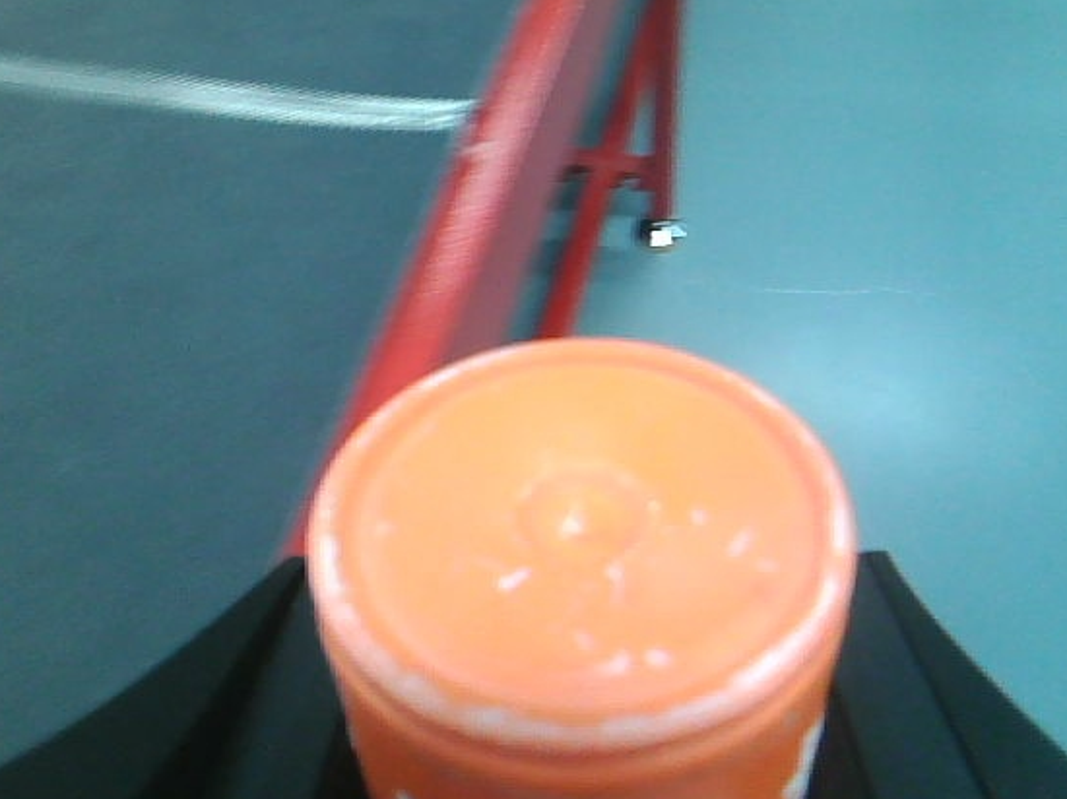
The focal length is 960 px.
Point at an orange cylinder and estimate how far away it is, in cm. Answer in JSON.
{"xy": [582, 559], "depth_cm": 8.8}
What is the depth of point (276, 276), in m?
0.53
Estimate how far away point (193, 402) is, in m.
0.49
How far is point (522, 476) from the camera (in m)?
0.10
